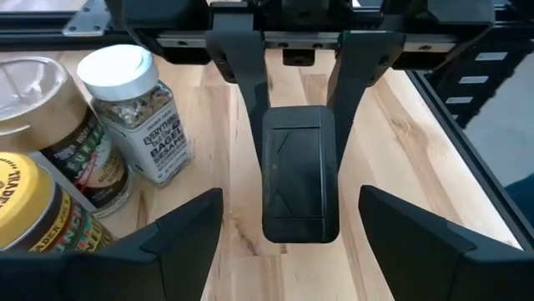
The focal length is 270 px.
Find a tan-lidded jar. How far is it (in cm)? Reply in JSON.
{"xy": [51, 126], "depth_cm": 14.7}
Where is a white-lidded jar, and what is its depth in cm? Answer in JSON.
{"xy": [134, 105], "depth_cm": 17.1}
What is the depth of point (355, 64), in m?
0.135
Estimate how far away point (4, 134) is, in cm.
13.5
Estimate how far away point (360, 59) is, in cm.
13.4
